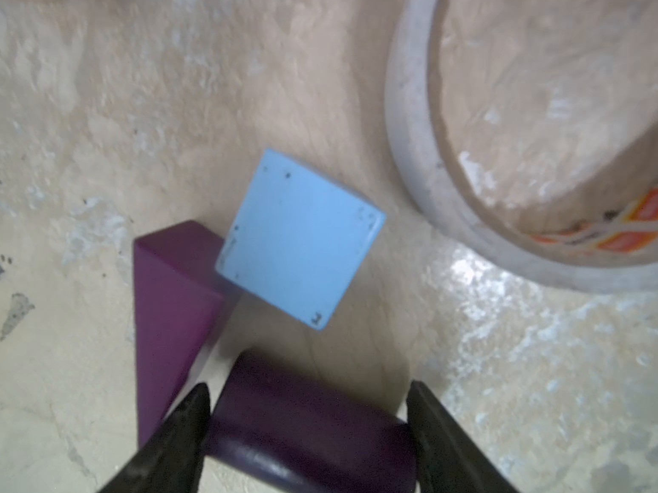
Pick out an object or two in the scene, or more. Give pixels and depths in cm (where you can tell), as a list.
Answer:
- tape roll (568, 142): 8.4 cm
- rounded purple brick (303, 430)
- light blue cube (298, 235): 6.6 cm
- purple wedge (169, 306): 6.9 cm

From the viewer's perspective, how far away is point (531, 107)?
0.270 feet

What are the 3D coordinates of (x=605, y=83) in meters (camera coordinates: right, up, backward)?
(0.072, 0.040, -0.080)

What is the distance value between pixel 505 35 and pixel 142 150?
0.113m

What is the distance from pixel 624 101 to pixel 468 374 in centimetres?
8.6

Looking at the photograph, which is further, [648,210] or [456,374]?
[456,374]

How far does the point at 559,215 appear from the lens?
3.48 inches

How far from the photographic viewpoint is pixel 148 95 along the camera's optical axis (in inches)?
3.50

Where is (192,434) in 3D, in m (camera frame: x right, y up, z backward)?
(-0.039, -0.050, -0.079)

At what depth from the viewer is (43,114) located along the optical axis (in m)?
0.091

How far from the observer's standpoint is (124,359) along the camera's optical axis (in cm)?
11.1

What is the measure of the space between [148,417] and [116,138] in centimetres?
8.3

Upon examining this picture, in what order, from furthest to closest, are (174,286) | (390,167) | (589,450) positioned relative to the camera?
(589,450), (390,167), (174,286)

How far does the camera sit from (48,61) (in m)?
0.087

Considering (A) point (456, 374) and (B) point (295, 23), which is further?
(A) point (456, 374)

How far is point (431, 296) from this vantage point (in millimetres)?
98

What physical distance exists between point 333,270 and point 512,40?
7.5 cm

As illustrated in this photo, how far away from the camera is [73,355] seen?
11.1 centimetres
